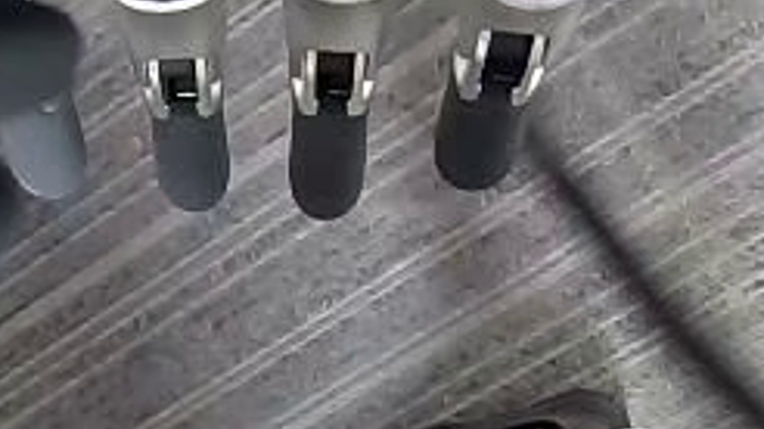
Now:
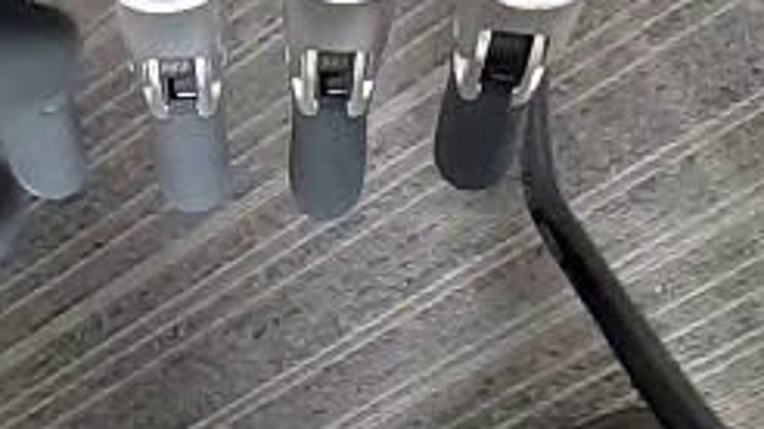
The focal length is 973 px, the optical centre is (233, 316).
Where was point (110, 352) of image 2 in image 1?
[72, 346]
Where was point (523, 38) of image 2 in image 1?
on the gripper
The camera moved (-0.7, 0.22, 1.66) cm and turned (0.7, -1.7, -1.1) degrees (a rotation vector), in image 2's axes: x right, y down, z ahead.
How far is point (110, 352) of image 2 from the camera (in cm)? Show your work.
In image 1: (72, 346)
Lens distortion: small
With the camera's turn undone = (72, 346) rotated by (-0.7, 1.7, 1.1) degrees = (101, 355)
Shift in x = 101 - 110 = -9 px, too small to triangulate
Depth ≈ 60.0 cm
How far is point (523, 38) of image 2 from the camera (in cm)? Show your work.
In image 1: it moves with the camera, so can't triangulate
Depth ≈ 17.0 cm
